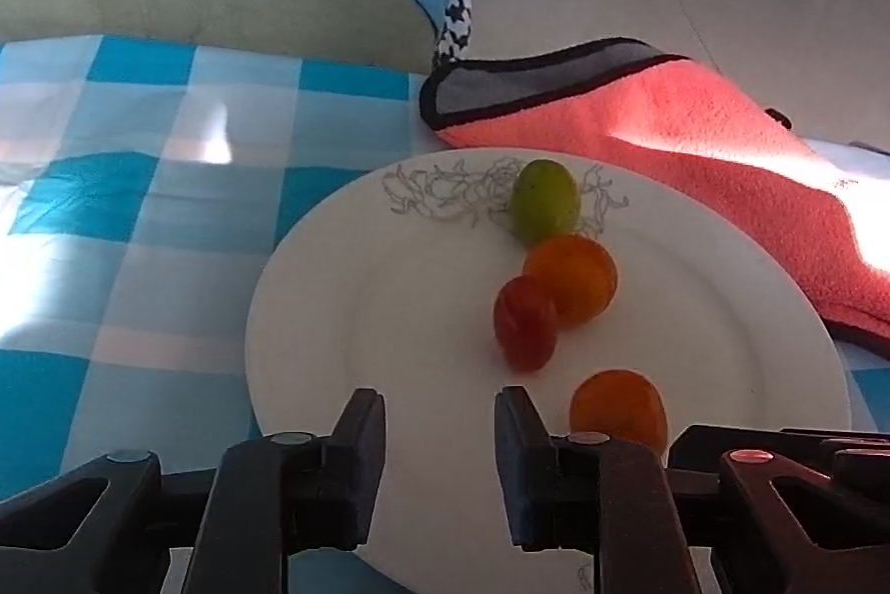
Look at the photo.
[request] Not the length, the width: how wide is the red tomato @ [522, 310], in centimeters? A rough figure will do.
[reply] Approximately 2 centimeters.
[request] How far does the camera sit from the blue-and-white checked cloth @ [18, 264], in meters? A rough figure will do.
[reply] About 0.25 meters from the camera.
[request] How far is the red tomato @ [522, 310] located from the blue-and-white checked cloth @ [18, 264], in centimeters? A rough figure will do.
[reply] Roughly 19 centimeters.
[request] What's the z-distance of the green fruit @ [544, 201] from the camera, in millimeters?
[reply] I'd estimate 276 millimeters.
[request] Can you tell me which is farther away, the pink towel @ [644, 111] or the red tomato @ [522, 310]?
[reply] It would be the pink towel.
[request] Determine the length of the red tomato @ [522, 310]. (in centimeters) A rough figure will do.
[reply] 3 centimeters or so.
